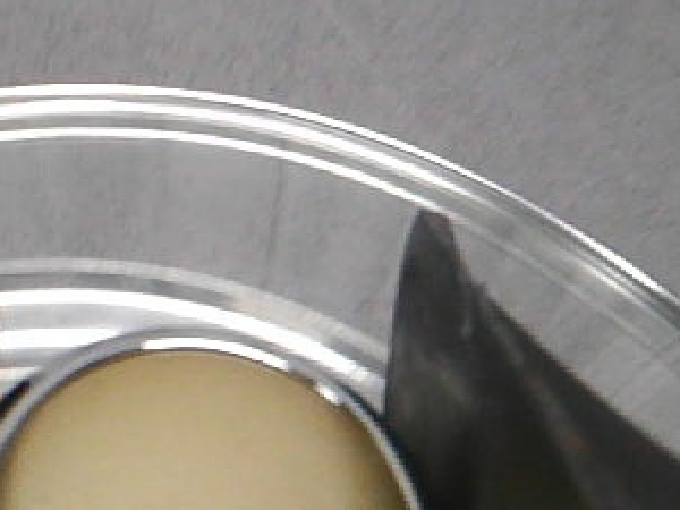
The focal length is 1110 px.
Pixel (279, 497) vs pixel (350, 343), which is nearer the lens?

pixel (279, 497)

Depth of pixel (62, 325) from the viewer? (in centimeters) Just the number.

20.5

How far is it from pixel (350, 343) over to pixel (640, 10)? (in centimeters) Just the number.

47.8

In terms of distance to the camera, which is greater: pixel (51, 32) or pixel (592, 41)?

pixel (592, 41)

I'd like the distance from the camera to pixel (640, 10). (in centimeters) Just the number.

65.5

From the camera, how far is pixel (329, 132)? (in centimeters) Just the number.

20.7

